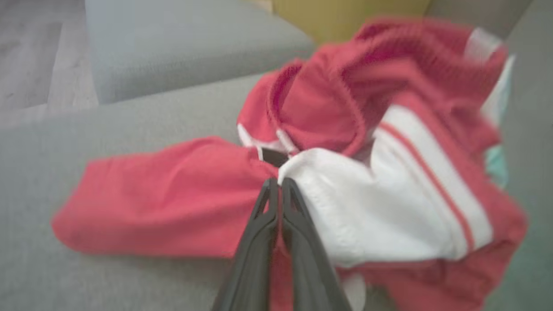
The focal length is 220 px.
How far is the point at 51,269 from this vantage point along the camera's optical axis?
0.408 ft

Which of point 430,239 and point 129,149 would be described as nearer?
point 430,239

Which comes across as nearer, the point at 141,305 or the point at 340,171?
the point at 340,171

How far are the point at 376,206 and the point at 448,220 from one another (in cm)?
2.7

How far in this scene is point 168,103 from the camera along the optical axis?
0.883ft

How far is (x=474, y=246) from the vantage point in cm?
8.2

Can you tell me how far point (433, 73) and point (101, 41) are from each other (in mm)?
639

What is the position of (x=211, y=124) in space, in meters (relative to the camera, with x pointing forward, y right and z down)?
(0.237, -0.069, -0.033)

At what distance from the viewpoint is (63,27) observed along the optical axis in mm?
1473

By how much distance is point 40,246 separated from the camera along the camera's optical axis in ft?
0.439

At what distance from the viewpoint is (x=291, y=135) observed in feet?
0.466

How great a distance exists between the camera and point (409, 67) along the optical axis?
0.101m

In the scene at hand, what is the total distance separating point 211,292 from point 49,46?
6.094ft

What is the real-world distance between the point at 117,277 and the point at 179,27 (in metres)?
0.557

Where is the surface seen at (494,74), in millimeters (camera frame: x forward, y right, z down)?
(95, 98, -37)

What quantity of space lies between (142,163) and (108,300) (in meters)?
0.084

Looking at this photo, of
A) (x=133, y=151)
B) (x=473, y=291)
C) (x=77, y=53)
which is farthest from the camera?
(x=77, y=53)

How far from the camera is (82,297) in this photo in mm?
117

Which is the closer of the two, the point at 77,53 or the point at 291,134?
the point at 291,134

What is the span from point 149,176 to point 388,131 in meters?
0.144

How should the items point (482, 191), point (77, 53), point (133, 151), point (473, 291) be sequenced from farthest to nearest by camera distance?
point (77, 53), point (133, 151), point (473, 291), point (482, 191)

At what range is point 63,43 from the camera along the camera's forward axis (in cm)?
129.1

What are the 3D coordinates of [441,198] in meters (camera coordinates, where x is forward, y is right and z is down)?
(0.085, 0.066, 0.017)
